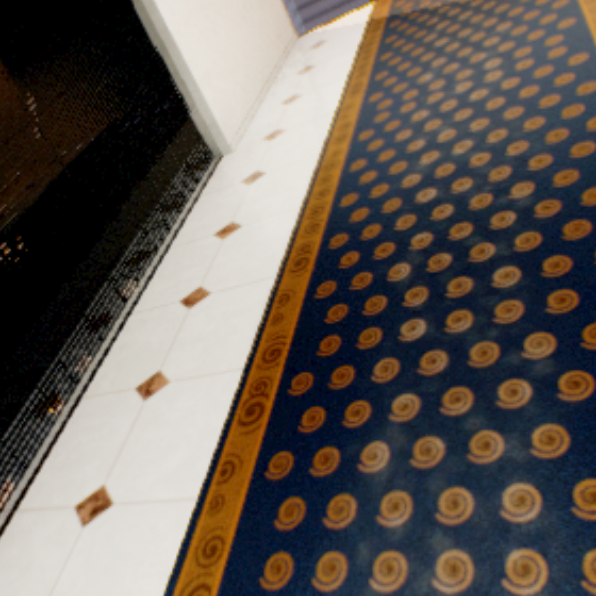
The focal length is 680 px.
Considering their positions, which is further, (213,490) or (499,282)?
(499,282)

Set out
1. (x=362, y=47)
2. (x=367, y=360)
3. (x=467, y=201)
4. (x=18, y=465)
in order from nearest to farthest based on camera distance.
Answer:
(x=367, y=360) < (x=18, y=465) < (x=467, y=201) < (x=362, y=47)

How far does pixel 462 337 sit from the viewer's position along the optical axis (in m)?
2.81

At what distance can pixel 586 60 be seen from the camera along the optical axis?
434 centimetres

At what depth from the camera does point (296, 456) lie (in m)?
2.61

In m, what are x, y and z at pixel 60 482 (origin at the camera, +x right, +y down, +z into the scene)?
(-1.13, 0.87, 3.06)

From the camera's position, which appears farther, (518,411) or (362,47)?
(362,47)

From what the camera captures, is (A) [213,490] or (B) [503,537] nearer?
(B) [503,537]

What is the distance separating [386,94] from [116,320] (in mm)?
2684

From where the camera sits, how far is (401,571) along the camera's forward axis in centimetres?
208

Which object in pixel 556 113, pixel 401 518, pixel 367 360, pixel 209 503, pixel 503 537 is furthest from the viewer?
pixel 556 113

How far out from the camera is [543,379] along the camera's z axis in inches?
97.8

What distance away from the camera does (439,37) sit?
5859mm

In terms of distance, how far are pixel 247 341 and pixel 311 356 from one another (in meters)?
0.44

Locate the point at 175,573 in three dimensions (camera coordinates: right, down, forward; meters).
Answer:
(-0.44, 0.97, 2.36)

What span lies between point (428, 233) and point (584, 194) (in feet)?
2.14

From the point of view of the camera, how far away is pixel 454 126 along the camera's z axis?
4.37 metres

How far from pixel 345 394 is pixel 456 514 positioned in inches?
28.6

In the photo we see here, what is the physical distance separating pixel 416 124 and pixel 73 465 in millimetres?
3032

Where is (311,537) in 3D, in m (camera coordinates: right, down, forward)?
(0.02, 0.78, 2.29)

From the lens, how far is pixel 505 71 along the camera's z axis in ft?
15.5

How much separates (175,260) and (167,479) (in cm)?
205
